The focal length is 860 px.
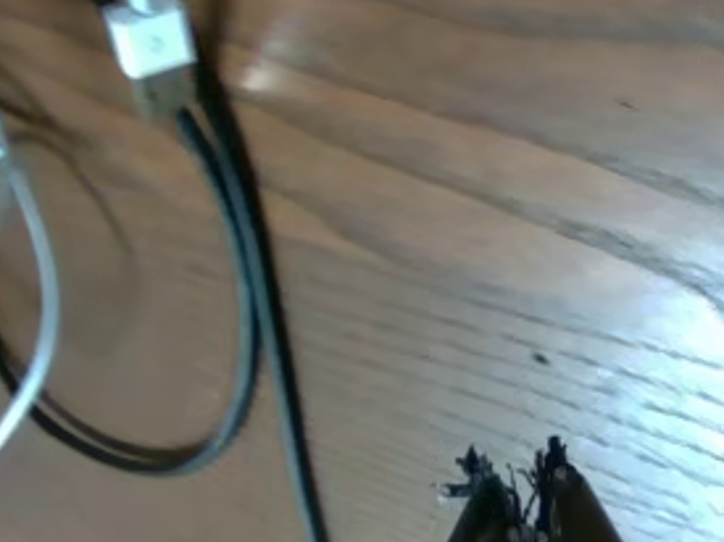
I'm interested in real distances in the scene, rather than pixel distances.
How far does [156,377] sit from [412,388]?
93 mm

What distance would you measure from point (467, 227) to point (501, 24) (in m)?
0.04

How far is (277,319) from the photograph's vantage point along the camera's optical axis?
210 millimetres

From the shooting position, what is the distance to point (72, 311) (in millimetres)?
270

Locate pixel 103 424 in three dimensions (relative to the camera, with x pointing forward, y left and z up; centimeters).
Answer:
(28.2, 7.7, -4.7)

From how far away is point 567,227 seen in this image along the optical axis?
5.89 inches

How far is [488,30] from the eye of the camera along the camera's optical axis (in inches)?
5.77

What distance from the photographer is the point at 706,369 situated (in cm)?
14.1

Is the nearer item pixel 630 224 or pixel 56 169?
pixel 630 224

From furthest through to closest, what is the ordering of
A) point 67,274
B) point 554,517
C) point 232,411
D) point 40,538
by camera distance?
1. point 40,538
2. point 67,274
3. point 232,411
4. point 554,517

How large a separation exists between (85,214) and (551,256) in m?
0.14

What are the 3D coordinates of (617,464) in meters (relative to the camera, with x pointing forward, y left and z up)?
(0.160, -0.049, -0.037)

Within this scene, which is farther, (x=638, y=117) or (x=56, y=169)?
(x=56, y=169)

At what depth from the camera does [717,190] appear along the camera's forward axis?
12.9cm

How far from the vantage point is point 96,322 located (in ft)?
0.86

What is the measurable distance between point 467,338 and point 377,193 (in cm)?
3.5

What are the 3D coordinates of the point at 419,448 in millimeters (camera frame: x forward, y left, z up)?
(194, -14, -40)

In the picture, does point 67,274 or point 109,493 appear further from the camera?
point 109,493

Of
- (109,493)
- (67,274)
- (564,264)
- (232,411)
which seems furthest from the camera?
(109,493)

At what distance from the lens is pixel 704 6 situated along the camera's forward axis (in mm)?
121

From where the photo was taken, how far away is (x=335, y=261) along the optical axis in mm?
191
